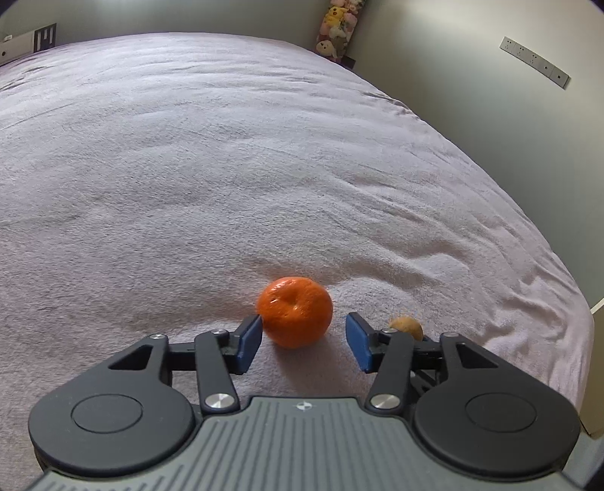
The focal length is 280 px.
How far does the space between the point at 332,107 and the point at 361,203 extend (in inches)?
13.12

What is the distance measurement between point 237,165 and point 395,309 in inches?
8.54

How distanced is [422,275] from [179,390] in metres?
0.232

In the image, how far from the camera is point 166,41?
701 millimetres

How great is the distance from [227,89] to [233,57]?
31.2 centimetres

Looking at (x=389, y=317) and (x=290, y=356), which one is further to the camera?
(x=389, y=317)

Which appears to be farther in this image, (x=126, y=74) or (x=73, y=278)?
(x=126, y=74)

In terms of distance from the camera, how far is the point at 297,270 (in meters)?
0.220

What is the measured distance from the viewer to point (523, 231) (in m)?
0.457

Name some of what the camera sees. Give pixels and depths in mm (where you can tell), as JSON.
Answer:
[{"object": "brown fruit", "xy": [406, 326]}, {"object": "orange mandarin", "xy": [295, 312], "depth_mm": 160}, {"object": "pale purple bedspread", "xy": [226, 170], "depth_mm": 282}]

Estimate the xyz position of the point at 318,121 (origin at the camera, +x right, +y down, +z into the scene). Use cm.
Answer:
(2.5, -22.2, 44.1)

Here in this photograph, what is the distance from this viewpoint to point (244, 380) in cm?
15.6

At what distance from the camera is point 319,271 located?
8.95 inches

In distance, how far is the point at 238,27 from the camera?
4.889 feet

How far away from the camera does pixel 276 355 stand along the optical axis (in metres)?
0.173

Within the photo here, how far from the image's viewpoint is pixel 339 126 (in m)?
0.453

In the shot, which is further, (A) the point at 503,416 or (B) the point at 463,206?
(B) the point at 463,206

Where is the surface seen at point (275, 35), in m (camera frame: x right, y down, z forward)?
(-0.214, -1.640, 1.660)
